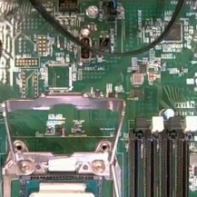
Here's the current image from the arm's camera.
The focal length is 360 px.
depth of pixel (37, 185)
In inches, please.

9 inches from the camera.

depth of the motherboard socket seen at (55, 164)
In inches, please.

9 inches from the camera.

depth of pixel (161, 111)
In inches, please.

10 inches from the camera.

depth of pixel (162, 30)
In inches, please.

10 inches from the camera.

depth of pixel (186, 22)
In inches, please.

10 inches from the camera.

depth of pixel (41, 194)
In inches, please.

9 inches from the camera.

